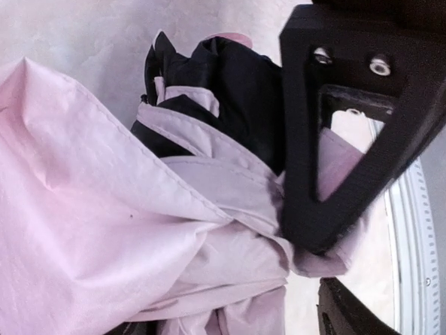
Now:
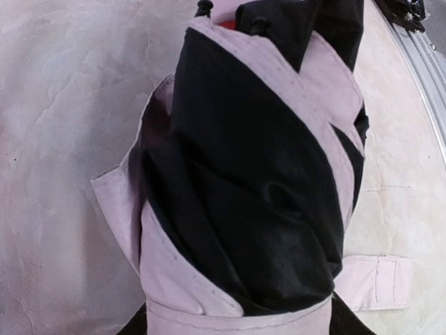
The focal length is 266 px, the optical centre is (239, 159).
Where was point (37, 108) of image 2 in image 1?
[85, 54]
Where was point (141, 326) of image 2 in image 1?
on the gripper
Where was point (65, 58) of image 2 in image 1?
[111, 24]
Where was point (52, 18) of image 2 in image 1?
out of view
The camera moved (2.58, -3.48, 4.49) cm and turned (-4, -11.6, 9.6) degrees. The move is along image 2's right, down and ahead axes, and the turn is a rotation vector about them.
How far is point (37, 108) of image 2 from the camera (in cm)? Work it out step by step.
In image 1: (85, 54)
Lens distortion: too large to triangulate
Estimated depth: about 10.8 cm
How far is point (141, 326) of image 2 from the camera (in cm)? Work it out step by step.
In image 1: it moves with the camera, so can't triangulate
Estimated depth: about 6.2 cm
